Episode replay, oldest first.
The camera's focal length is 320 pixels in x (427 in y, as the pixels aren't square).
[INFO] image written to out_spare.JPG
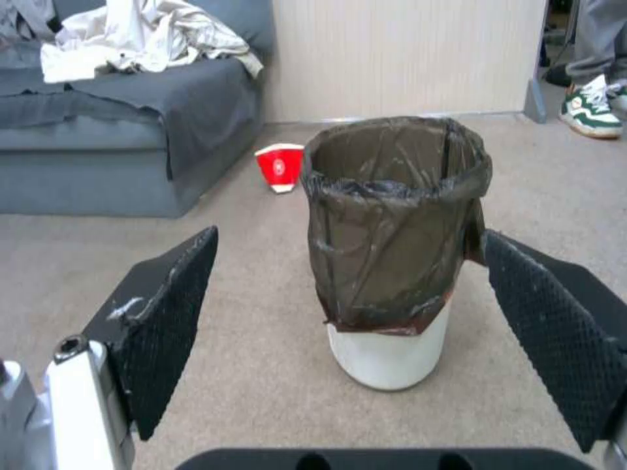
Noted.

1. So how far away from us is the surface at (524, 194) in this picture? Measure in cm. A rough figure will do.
85 centimeters
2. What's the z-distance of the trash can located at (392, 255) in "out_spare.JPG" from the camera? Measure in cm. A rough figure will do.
37 centimeters
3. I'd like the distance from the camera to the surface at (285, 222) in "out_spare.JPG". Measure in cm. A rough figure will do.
85 centimeters
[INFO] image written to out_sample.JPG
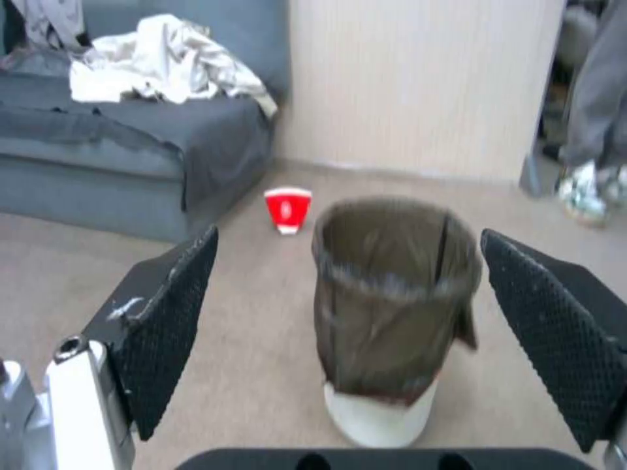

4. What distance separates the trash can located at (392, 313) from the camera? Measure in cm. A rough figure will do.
40 centimeters
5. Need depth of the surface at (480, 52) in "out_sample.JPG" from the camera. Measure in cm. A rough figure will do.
129 centimeters
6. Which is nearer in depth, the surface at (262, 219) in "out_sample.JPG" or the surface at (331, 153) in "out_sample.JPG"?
the surface at (262, 219) in "out_sample.JPG"
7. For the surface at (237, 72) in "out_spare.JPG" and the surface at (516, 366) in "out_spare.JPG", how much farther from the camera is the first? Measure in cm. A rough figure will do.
65 centimeters
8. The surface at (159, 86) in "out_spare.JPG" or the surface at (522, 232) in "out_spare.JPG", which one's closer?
the surface at (522, 232) in "out_spare.JPG"
